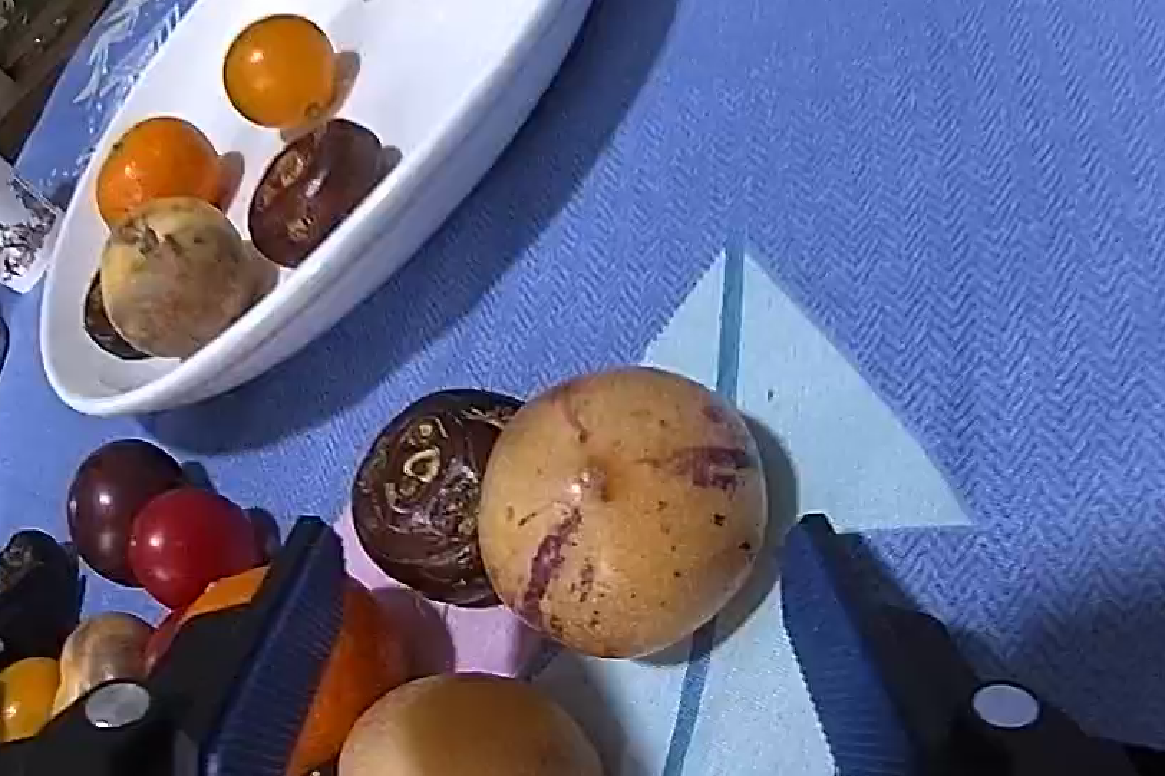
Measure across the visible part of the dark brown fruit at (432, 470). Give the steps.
Real size ≈ 3.7 cm
Opposite edges: (417, 591), (442, 392)
Apparent size = √((442 − 417)² + (591 − 392)²) = 201 px
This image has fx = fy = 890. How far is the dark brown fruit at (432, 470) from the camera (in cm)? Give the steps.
Depth = focal length × real size / apparent size = 890 × 3.7 / 201 = 16.4 cm
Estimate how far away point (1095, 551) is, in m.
0.10
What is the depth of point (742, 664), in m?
0.13
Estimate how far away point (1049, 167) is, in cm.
13.7
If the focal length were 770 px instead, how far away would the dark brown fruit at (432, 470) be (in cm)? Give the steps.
Depth = focal length × real size / apparent size = 770 × 3.7 / 201 = 14.2 cm
